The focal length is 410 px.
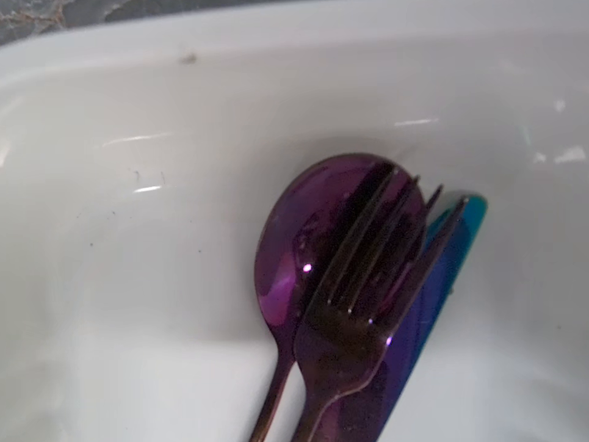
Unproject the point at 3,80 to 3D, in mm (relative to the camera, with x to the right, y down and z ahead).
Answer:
(-47, -22, 59)

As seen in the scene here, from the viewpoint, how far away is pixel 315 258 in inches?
4.42

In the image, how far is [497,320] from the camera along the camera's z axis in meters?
0.133

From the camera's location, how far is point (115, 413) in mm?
120

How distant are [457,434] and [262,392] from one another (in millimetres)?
57

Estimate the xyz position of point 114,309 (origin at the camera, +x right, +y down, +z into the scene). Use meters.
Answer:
(-0.058, 0.026, 0.120)

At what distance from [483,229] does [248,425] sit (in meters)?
0.087

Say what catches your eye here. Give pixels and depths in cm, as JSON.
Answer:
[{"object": "fork", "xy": [345, 328], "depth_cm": 11.9}, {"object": "knife", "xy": [436, 284], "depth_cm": 12.3}, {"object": "spoon", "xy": [306, 241], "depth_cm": 11.1}]

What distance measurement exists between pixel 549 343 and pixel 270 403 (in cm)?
8.0

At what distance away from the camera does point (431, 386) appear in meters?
0.131

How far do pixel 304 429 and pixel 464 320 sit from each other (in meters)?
0.055

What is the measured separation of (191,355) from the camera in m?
0.123

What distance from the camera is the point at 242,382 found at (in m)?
0.125

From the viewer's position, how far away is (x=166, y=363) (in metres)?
0.122

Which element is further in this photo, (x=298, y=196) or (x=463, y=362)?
(x=463, y=362)

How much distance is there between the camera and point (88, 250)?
0.120 m

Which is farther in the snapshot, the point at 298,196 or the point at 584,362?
the point at 584,362
